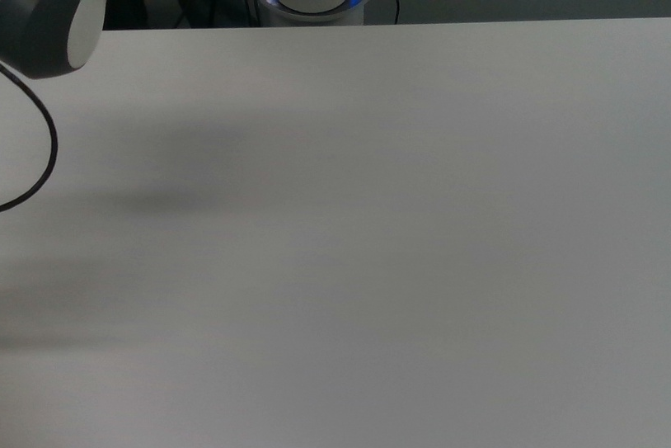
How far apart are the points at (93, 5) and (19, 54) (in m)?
0.069
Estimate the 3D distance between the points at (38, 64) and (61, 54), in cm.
2.1
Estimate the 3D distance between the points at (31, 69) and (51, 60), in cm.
2.0
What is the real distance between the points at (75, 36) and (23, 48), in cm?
3.9
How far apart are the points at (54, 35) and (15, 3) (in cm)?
3.3
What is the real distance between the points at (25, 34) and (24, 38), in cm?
0.5
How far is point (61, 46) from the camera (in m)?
0.574
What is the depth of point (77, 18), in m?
0.571
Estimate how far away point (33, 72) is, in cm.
59.5
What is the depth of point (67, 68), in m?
0.599
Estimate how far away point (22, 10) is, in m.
0.550
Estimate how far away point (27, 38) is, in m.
0.558
